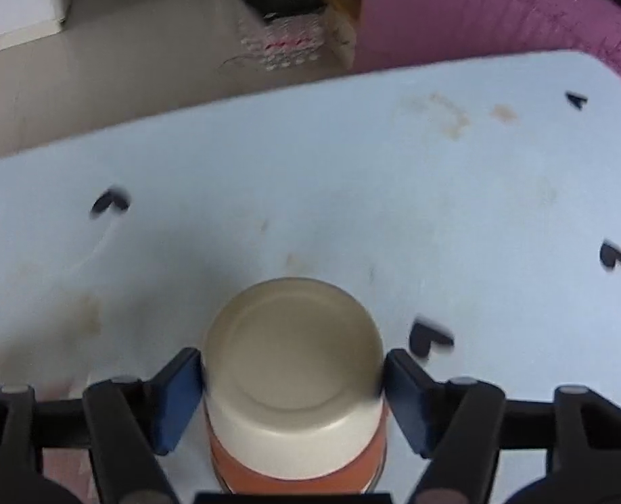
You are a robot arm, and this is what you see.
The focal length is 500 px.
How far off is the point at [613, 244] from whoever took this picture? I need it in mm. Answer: 305
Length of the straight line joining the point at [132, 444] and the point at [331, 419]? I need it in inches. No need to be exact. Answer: 2
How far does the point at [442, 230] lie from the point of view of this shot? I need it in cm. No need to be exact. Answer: 31
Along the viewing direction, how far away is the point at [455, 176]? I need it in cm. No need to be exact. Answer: 34
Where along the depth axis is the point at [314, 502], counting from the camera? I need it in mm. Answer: 59
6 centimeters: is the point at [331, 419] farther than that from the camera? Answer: yes
